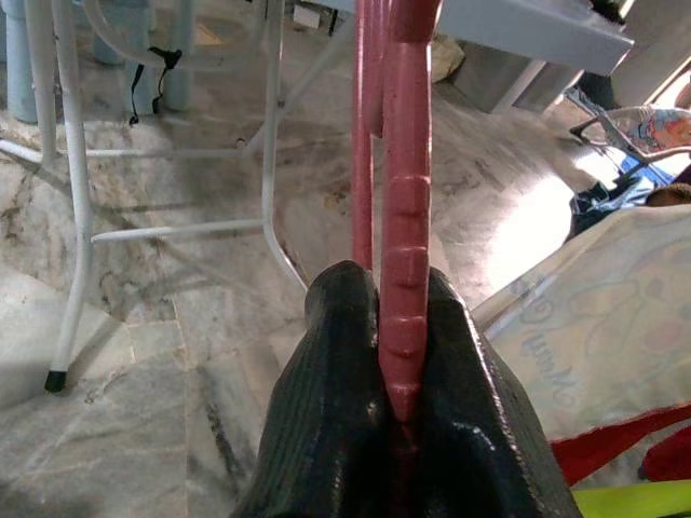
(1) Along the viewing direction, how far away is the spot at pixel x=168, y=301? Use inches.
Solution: That's 34 inches.
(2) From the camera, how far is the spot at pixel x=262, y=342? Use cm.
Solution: Roughly 89 centimetres.
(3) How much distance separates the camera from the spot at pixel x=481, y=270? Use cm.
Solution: The depth is 131 centimetres.
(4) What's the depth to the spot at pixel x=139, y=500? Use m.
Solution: 0.66 metres or so.
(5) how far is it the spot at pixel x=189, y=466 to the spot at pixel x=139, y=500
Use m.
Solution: roughly 0.08 metres
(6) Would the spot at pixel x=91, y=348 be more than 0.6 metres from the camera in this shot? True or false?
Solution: true
